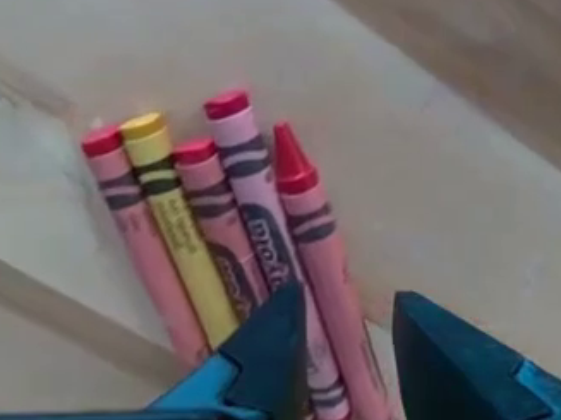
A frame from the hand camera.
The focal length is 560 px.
To place the yellow crayon at (x=146, y=134) at the red-pink crayon at (x=313, y=228), the robot would have to move it horizontally to the right in the image.
Looking at the image, the red-pink crayon at (x=313, y=228) is positioned relative to the magenta crayon at (x=241, y=144) in this vertical direction: down.
Horizontal direction the magenta crayon at (x=241, y=144) must be moved in the image to align with the gripper: right.
Vertical direction in the photo, the red-pink crayon at (x=313, y=228) to the yellow crayon at (x=146, y=134): up.
